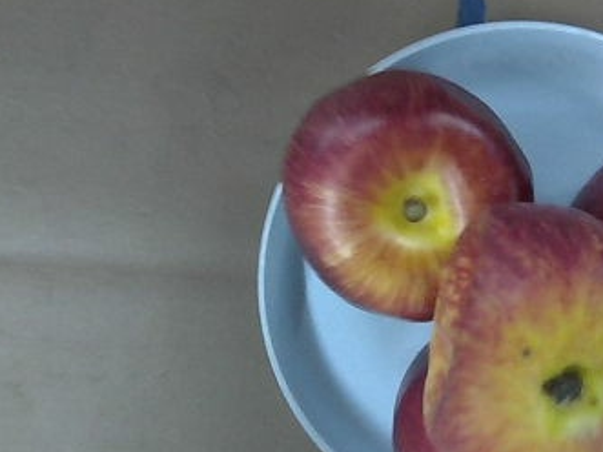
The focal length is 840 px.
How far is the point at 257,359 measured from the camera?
0.322 m

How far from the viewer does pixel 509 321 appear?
0.606 feet

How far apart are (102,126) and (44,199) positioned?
35 millimetres

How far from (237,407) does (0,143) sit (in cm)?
13.0

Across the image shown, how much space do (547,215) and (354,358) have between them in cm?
13.2

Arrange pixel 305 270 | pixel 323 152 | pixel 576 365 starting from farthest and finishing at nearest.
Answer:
pixel 305 270
pixel 323 152
pixel 576 365

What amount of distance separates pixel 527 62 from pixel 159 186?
0.139 m

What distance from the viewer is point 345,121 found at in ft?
0.787

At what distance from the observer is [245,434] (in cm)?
32.7

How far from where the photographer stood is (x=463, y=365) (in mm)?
190

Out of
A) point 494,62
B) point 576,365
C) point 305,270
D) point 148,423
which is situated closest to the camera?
point 576,365

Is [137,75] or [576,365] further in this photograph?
[137,75]

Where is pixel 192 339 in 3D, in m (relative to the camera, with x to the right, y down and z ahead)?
(-0.040, 0.043, 0.323)

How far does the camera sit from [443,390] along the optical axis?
0.639 ft

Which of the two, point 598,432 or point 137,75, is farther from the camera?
point 137,75

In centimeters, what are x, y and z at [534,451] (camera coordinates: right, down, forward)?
(5.3, 5.2, 18.8)

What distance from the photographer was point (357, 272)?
242mm

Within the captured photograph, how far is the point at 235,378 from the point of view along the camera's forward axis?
0.324m

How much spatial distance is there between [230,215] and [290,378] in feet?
0.207

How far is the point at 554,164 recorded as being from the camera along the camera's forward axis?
296 mm

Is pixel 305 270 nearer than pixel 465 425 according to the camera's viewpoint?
No

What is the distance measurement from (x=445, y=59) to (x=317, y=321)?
10.5 centimetres

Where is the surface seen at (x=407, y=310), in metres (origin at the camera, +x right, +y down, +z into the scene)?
(0.031, 0.025, 0.244)
